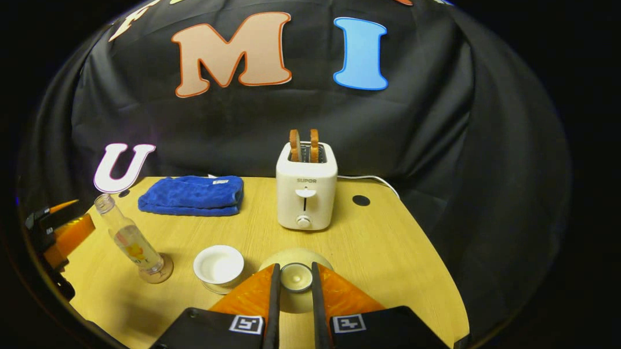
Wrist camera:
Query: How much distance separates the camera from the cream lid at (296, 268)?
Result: Around 12.6 cm
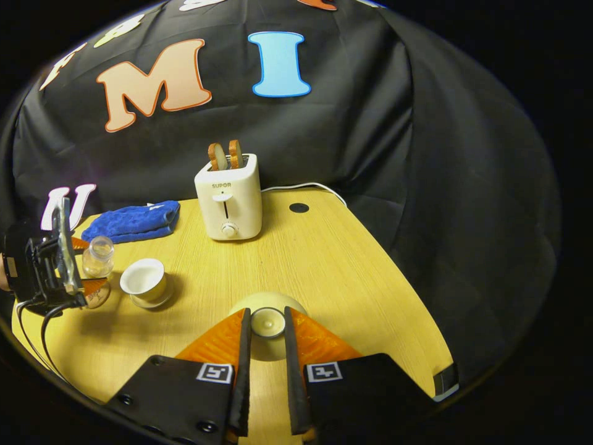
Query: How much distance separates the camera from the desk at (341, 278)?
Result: Around 34.6 cm
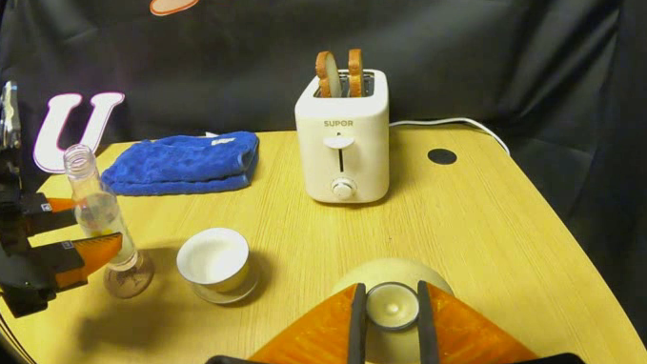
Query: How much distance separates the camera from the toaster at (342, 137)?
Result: Around 38.7 cm
